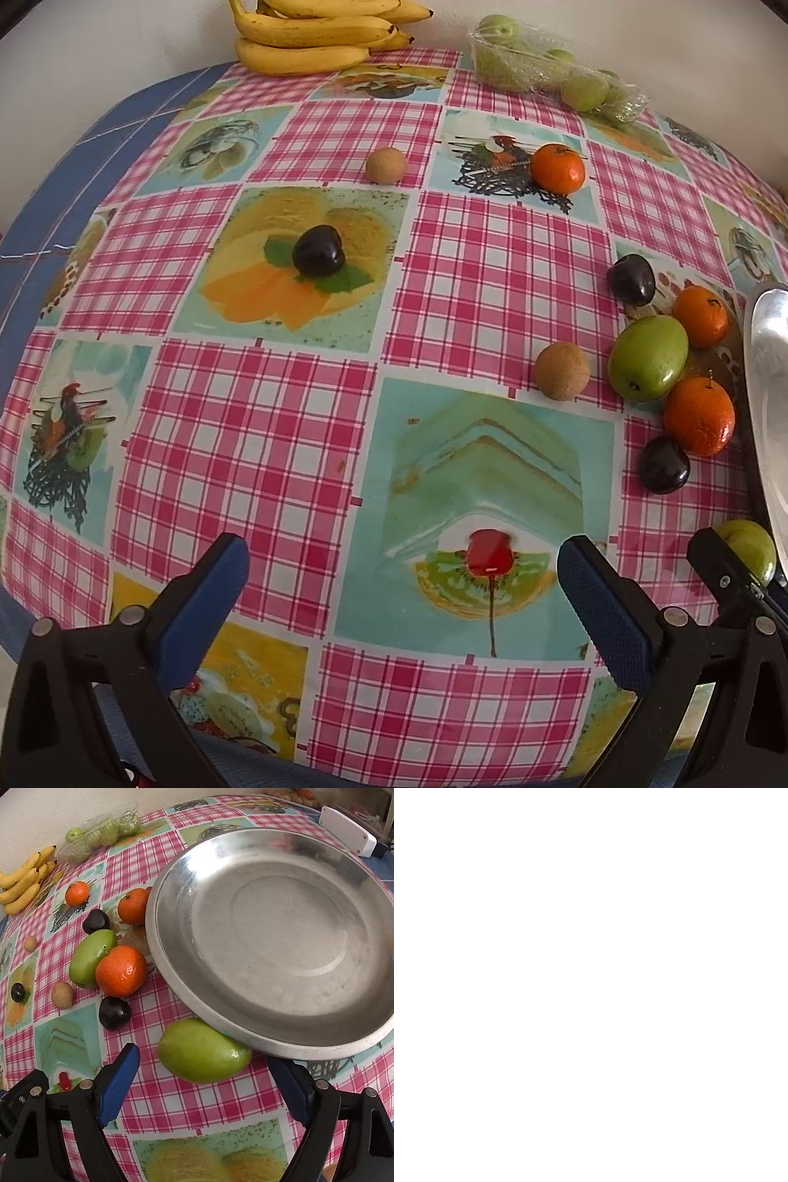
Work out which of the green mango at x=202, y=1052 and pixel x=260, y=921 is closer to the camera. the green mango at x=202, y=1052
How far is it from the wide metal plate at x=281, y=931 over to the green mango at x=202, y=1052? ~11.4 centimetres
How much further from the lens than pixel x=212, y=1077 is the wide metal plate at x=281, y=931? ~4.8 centimetres
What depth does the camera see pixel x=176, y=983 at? ~10.8 centimetres
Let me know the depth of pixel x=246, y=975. ~13.5 centimetres
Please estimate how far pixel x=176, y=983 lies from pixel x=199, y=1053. ~4.2 centimetres
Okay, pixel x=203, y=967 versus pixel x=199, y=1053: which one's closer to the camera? pixel x=199, y=1053
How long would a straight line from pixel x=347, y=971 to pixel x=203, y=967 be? ~11.9 centimetres
